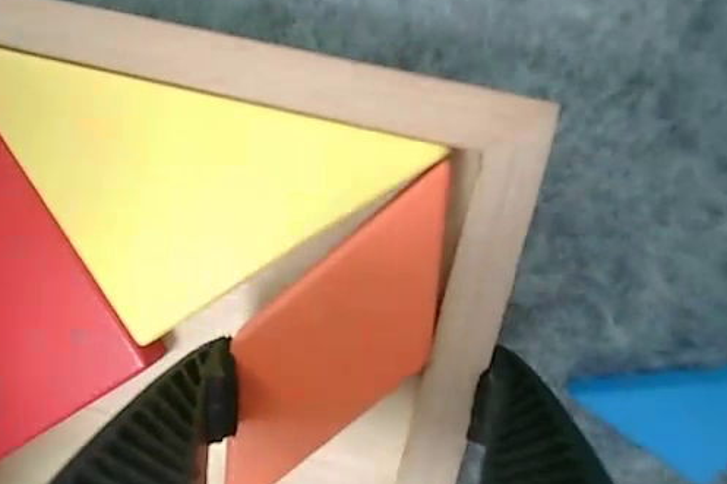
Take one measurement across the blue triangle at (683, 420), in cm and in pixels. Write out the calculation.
Real span ≈ 2.3 cm
Opposite edges: (681, 369), (687, 478)
Span in the image = √((687 − 681)² + (478 − 369)²) = 109 px
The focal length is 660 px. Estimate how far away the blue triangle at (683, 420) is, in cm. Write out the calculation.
Distance from the camera = focal length × real span / span in the image = 660 × 2.3 / 109 = 13.9 cm
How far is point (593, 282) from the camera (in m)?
0.14
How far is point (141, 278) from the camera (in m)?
0.13
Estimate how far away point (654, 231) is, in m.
0.14
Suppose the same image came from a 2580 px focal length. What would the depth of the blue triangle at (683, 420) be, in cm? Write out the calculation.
Distance from the camera = focal length × real span / span in the image = 2580 × 2.3 / 109 = 54.4 cm
